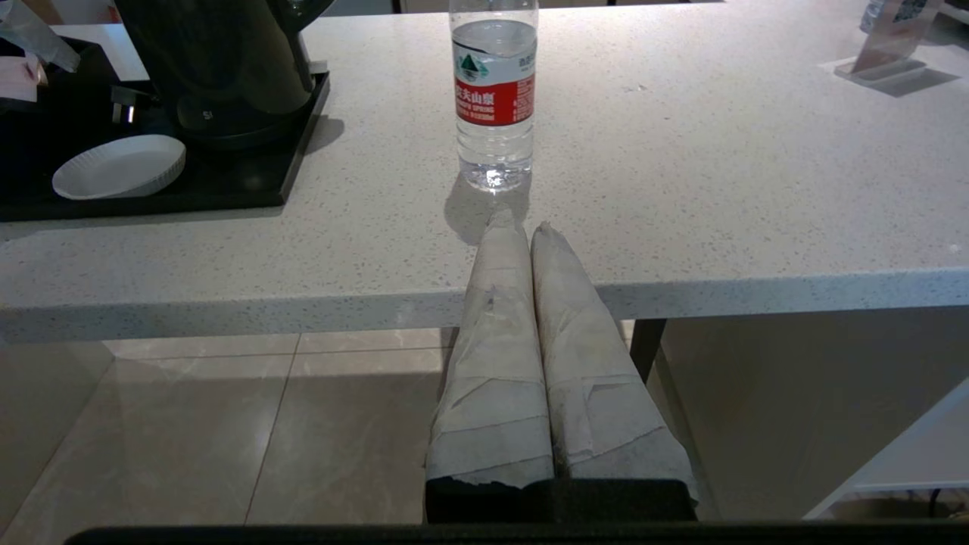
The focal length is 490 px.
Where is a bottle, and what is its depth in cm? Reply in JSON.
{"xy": [493, 23], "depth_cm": 31.1}
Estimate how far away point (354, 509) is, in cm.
108.7
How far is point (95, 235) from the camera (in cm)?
34.7
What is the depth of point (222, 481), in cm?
113.4
